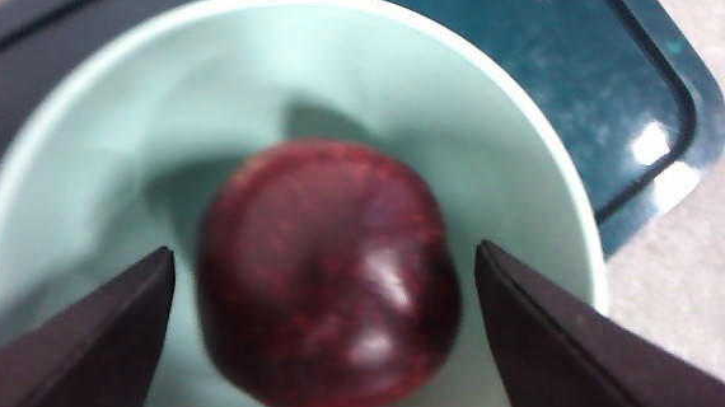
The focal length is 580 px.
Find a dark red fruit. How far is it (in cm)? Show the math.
Pixel: (331, 289)
Edge pixels: (199, 302), (447, 253)
Size in pixels = sqrt((447 - 199)**2 + (302 - 253)**2) = 253 px
True size ~ 4.9 cm
Distance from the camera = focal length * true size / size in pixels = 580 * 4.9 / 253 = 11.2 cm
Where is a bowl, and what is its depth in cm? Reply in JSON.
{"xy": [110, 174], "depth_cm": 13.7}
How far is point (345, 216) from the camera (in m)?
0.110
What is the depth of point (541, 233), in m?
0.132
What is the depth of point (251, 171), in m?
0.120
